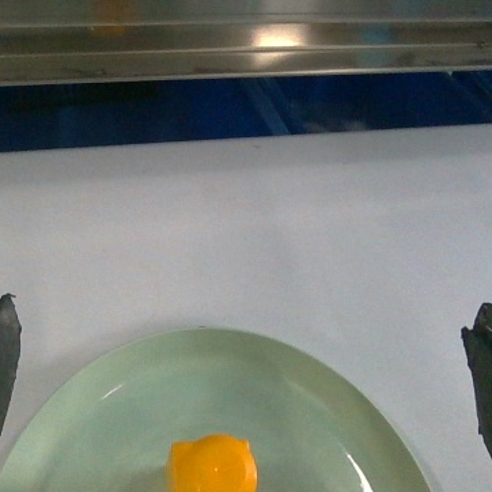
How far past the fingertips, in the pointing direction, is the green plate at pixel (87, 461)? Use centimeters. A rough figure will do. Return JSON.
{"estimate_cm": 7}
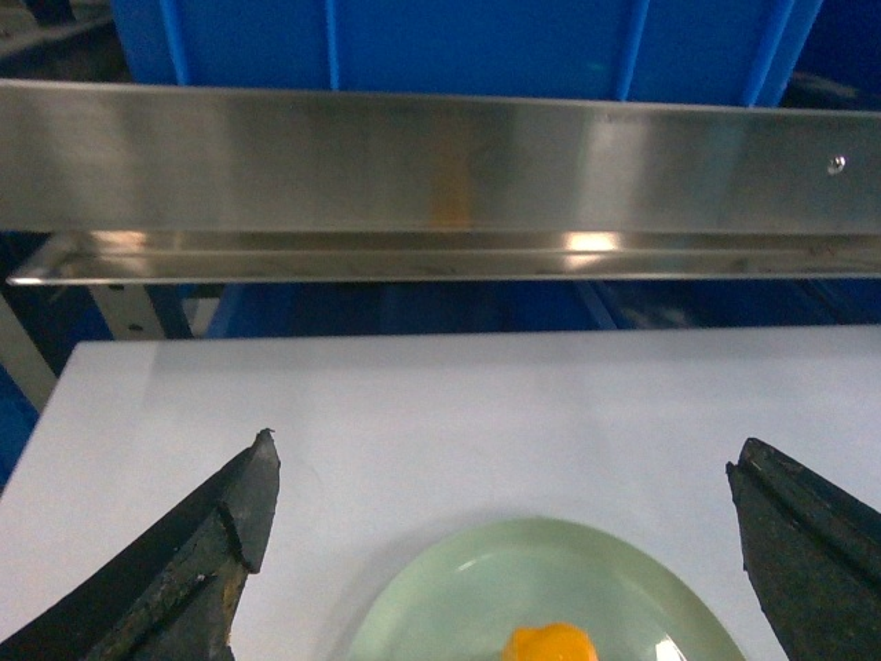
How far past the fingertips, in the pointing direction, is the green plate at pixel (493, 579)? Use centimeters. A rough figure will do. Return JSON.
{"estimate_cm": 10}
